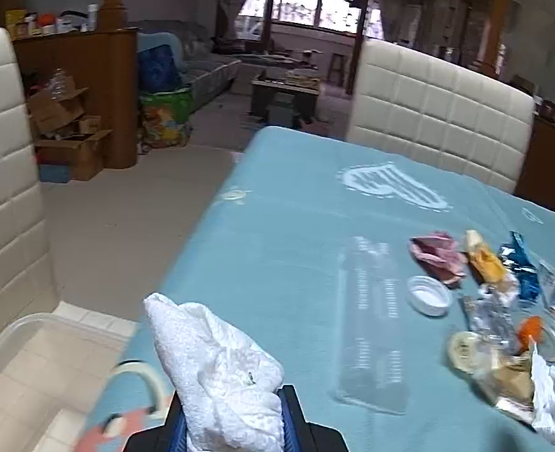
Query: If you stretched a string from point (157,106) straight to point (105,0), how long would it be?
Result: about 0.82m
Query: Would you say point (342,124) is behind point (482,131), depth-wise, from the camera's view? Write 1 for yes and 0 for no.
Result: 1
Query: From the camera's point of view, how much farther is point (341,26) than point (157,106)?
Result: about 2.82m
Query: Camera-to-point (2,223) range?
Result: about 0.45m
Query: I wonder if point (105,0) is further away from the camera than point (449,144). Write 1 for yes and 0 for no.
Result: 1
